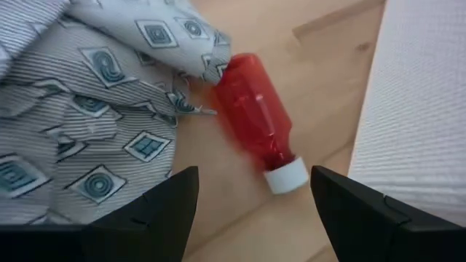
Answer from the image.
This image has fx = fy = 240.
**Question:** For someone looking through this camera's viewfinder, is the patterned cloth at 95,86 on their right or left?
**Answer:** Left.

**Question:** Cropping away the half of the image with the part of the patterned cloth at 95,86, which half would be kept, right or left?
**Answer:** Right.

